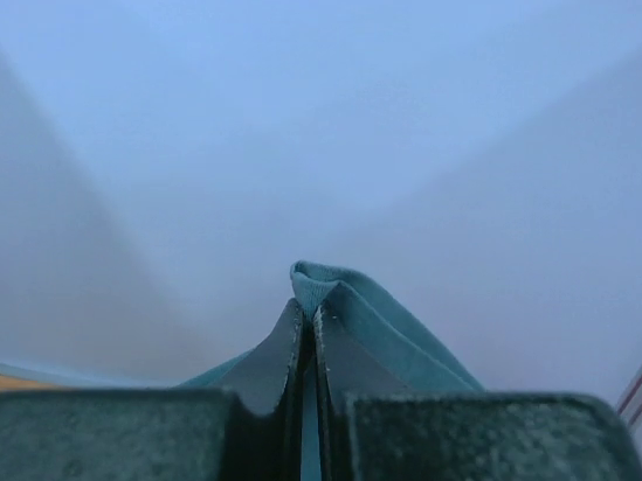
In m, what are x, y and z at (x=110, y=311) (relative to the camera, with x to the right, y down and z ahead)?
(-0.371, 0.125, 0.787)

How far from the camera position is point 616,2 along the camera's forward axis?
0.48 metres

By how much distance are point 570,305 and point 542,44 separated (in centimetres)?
37.5

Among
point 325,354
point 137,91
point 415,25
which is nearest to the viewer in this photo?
point 325,354

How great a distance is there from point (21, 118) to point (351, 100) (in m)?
0.47

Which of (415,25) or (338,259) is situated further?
(338,259)

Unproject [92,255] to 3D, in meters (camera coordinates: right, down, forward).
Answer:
(-0.373, 0.024, 0.731)

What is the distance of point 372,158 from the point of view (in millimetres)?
599

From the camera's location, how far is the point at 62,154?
648 mm

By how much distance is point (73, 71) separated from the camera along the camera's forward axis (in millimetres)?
587

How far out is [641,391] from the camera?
28.05 inches

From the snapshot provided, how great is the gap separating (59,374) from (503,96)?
905 millimetres

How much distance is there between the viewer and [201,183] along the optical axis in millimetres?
646

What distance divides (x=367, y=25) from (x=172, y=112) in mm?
274

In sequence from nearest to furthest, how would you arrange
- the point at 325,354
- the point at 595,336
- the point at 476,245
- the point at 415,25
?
the point at 325,354 → the point at 415,25 → the point at 476,245 → the point at 595,336

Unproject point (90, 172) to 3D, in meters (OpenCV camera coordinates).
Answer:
(-0.339, -0.100, 0.657)

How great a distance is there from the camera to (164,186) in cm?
65.4

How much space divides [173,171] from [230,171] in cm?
8.5

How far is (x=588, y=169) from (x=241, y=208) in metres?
0.46

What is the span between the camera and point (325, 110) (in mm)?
576

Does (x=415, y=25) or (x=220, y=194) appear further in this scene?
(x=220, y=194)

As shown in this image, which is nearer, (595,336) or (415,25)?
(415,25)

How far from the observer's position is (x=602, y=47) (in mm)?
505
